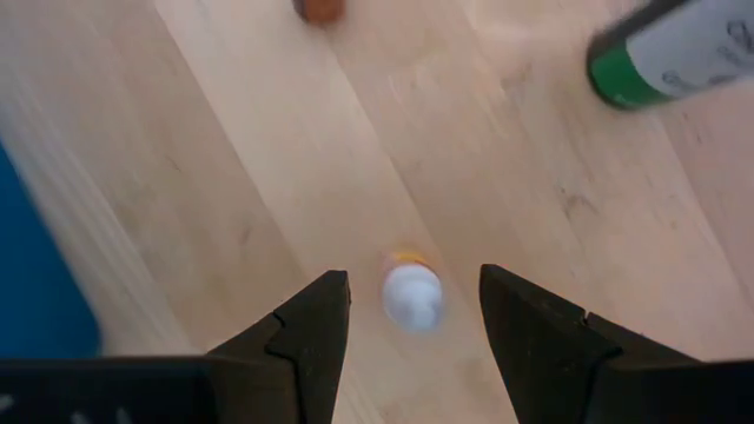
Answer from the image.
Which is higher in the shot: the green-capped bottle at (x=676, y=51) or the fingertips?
the green-capped bottle at (x=676, y=51)

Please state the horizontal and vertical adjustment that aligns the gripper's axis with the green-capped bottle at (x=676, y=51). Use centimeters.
right by 6.9 cm, up by 6.1 cm

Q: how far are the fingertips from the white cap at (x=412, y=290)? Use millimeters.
~9 mm

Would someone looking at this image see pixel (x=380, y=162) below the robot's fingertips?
no

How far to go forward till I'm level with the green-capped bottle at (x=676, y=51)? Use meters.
~0.014 m

